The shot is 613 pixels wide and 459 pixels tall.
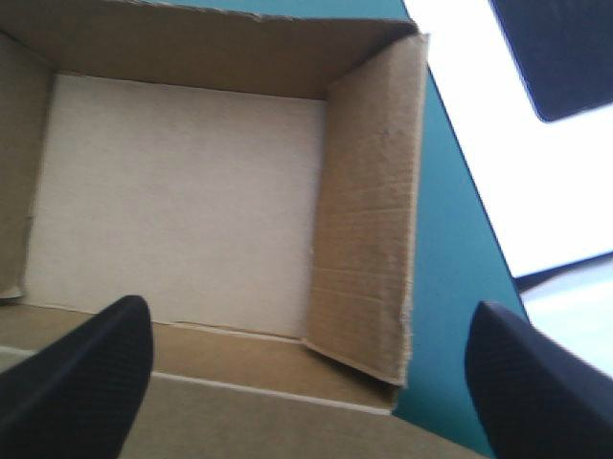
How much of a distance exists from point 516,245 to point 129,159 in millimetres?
291

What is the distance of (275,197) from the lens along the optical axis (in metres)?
0.35

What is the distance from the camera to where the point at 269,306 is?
336 millimetres

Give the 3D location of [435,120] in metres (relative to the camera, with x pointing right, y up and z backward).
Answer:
(0.097, 0.065, -0.354)

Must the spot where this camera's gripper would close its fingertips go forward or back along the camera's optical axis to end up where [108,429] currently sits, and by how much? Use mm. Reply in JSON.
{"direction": "back", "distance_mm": 23}

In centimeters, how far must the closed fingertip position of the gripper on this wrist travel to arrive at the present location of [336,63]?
22.3

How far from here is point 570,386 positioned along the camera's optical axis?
8.1cm

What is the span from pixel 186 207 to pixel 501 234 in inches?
9.04

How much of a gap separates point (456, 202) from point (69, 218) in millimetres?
285

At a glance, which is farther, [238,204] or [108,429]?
[238,204]

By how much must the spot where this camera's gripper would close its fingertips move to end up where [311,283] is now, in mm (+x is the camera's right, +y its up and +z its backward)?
(3, -23, -218)

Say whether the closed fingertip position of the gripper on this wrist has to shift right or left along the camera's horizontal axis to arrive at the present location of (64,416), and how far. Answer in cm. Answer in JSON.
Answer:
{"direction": "left", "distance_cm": 4.2}

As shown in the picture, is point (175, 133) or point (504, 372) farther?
point (175, 133)

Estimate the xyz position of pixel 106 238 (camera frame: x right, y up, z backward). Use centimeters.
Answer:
(-14.7, -2.3, -35.2)

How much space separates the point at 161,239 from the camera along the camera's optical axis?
350mm

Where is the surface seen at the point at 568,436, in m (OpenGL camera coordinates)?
(0.044, -0.038, -0.079)

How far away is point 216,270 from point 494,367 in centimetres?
25.9

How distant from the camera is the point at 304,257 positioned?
0.34m

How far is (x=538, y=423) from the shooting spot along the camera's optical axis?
0.293 feet

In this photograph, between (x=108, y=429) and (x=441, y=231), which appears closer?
(x=108, y=429)

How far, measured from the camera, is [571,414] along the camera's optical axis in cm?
7.9

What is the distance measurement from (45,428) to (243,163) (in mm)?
288

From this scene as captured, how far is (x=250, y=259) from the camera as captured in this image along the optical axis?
0.34m

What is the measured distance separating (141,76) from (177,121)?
44 millimetres

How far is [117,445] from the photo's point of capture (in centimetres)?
10.4
